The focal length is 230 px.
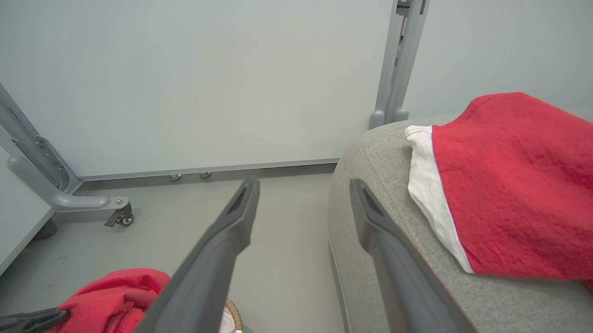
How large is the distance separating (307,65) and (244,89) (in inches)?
6.56

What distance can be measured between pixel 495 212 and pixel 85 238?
0.886 metres

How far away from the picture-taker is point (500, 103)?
212 mm

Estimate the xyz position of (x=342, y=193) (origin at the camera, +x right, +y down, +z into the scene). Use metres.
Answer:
(0.071, 0.043, 0.353)

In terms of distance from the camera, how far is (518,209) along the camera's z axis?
0.150m

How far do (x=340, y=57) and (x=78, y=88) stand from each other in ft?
2.108

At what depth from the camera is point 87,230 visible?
25.11 inches

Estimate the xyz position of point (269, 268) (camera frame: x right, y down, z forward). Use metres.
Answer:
(-0.063, 0.243, 0.534)

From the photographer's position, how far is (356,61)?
544 millimetres

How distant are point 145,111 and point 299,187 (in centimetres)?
48.2

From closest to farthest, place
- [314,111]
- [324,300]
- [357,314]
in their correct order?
[357,314], [324,300], [314,111]

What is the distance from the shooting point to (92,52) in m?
0.487

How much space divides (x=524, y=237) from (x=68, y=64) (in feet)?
2.678

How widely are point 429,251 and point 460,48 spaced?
0.566 m

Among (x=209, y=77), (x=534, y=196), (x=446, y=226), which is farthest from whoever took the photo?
(x=209, y=77)

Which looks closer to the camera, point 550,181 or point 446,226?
point 550,181

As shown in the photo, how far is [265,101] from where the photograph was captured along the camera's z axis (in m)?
0.591

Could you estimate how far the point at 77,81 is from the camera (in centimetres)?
52.0

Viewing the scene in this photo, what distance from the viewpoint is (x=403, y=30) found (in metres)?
0.513

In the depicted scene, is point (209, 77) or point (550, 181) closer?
point (550, 181)

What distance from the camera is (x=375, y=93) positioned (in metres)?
0.598

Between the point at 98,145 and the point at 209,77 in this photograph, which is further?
the point at 98,145

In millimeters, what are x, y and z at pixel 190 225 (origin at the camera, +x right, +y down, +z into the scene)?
(-299, 171, 639)
